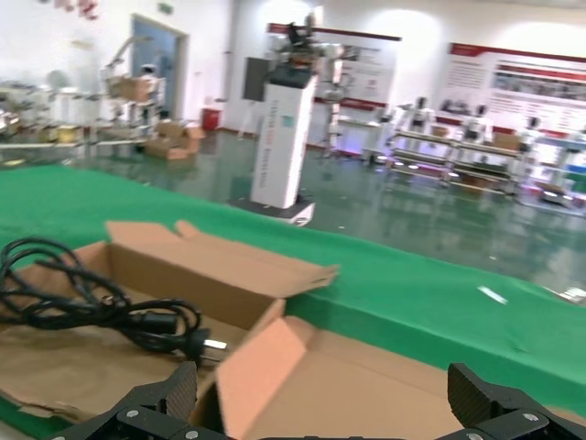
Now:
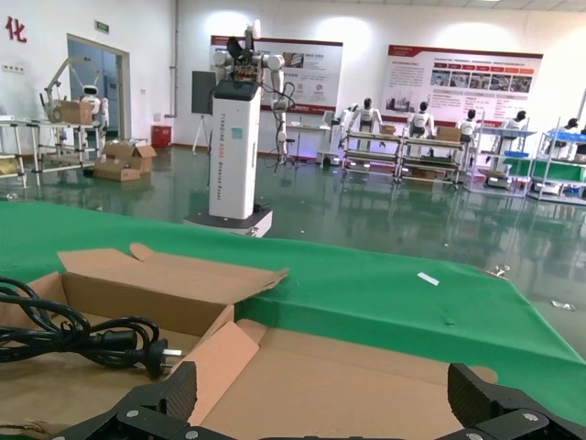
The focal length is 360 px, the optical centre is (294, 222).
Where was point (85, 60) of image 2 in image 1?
[147, 39]
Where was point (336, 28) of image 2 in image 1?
[396, 22]
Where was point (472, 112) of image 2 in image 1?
[533, 120]
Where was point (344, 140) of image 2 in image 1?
[393, 139]
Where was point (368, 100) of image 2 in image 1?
[422, 99]
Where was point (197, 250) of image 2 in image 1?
[242, 235]
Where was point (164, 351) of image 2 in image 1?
[205, 342]
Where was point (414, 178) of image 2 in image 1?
[463, 184]
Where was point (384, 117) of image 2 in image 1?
[437, 118]
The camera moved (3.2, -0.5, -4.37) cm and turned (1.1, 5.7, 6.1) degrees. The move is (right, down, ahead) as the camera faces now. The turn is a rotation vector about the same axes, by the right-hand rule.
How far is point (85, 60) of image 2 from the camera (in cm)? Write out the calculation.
In image 1: (147, 39)
Lens distortion: small
Corrected for the turn = (147, 39) rotated by (-1.1, -5.7, -6.1) degrees = (86, 58)
Parallax in y = 58 − 60 = -2 px, too small to triangulate
Depth ≈ 534.2 cm
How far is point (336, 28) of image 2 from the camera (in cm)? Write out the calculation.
In image 1: (396, 22)
Lens distortion: small
Corrected for the turn = (396, 22) rotated by (-1.1, -5.7, -6.1) degrees = (337, 27)
Parallax in x = 337 − 336 = 1 px, too small to triangulate
Depth ≈ 614.0 cm
